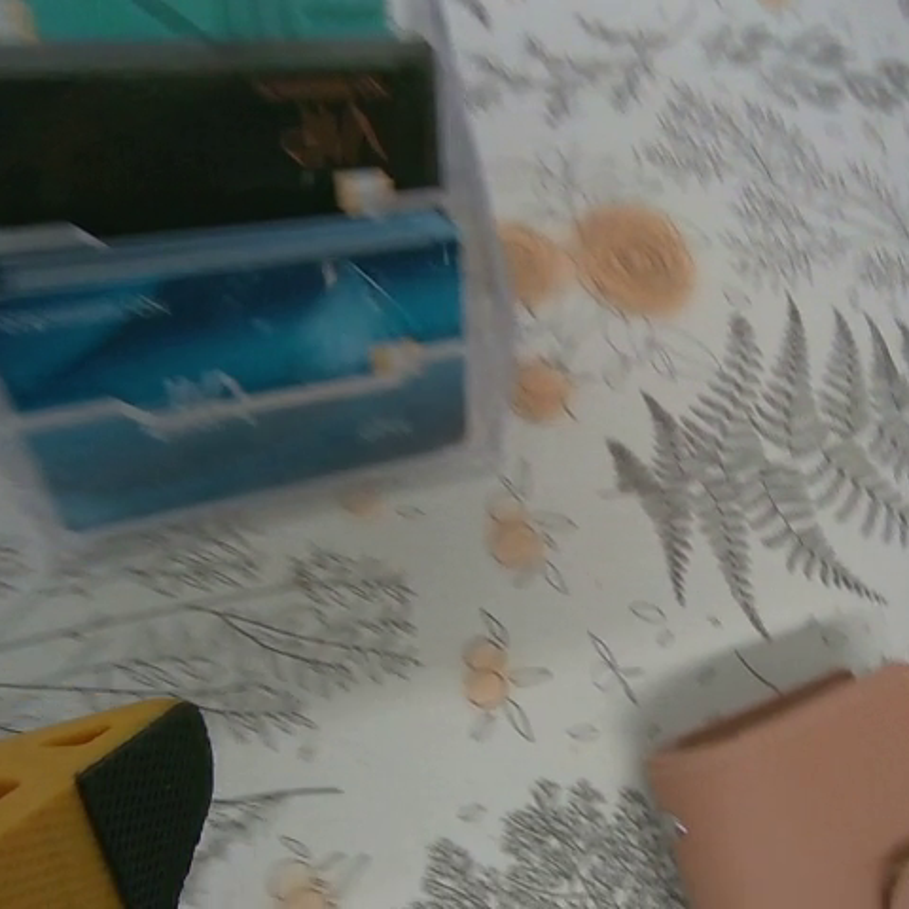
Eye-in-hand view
how far ahead along the gripper direction is the leather at (794, 800)
Answer in centimetres. Digits only. 5.7
How far left or right should I steer the arm to line up with the leather at (794, 800), in centimetres? Digits only. Use signs: + is right. 5.7
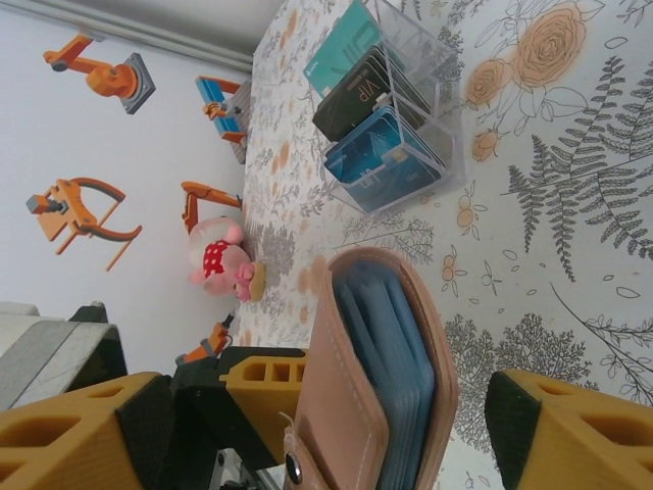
How far left or right should I steer the arm to line up with the card holder at (339, 431), in centimetres? Digits only. Positive means right. 0.2
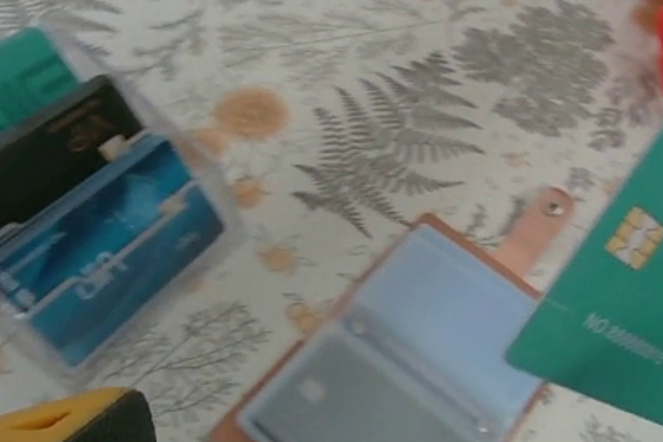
How far left or right should I steer the arm to line up with the teal card at (662, 321), in centimetres? Digits only. Use signs: + is right. 3.9
